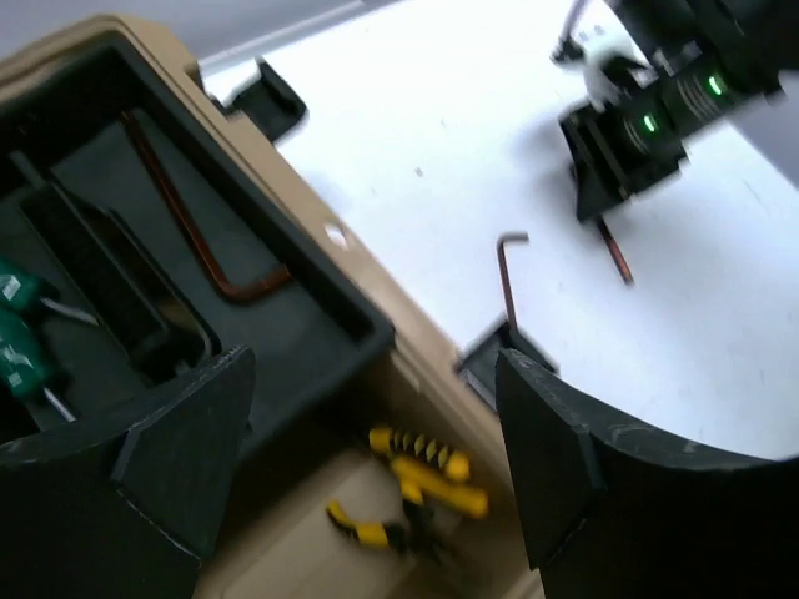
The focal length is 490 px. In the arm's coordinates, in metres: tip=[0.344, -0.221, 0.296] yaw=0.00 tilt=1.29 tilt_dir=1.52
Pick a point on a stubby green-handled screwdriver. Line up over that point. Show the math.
Stubby green-handled screwdriver: at (29, 371)
Where the gripper would land: (334, 454)
Error right in the picture ≈ -0.177 m
Error up in the picture ≈ 0.028 m
Picture right, in the arm's axes = (cos(yaw), sin(yaw)) = (cos(0.00), sin(0.00)) = (1.000, 0.000)
Picture up, in the arm's axes = (-sin(yaw), cos(yaw)) = (0.000, 1.000)
Move = error right × picture right + error up × picture up = -0.177 × (1.000, 0.000) + 0.028 × (0.000, 1.000) = (-0.177, 0.028) m
Goal = tip + move = (0.344, -0.221) + (-0.177, 0.028) = (0.167, -0.193) m
Length of the move = √((-0.177)² + 0.028²) = 0.179 m
Lined up before moving (within 0.02 m)? 0.179 ≥ 0.02, so no
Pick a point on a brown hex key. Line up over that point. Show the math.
Brown hex key: at (240, 293)
Where the gripper would land: (334, 454)
Error right in the picture ≈ -0.069 m
Error up in the picture ≈ 0.082 m
Picture right, in the arm's axes = (cos(yaw), sin(yaw)) = (cos(0.00), sin(0.00)) = (1.000, 0.000)
Picture up, in the arm's axes = (-sin(yaw), cos(yaw)) = (0.000, 1.000)
Move = error right × picture right + error up × picture up = -0.069 × (1.000, 0.000) + 0.082 × (0.000, 1.000) = (-0.069, 0.082) m
Goal = tip + move = (0.344, -0.221) + (-0.069, 0.082) = (0.275, -0.139) m
Length of the move = √((-0.069)² + 0.082²) = 0.107 m
Lined up before moving (within 0.02 m)? 0.107 ≥ 0.02, so no
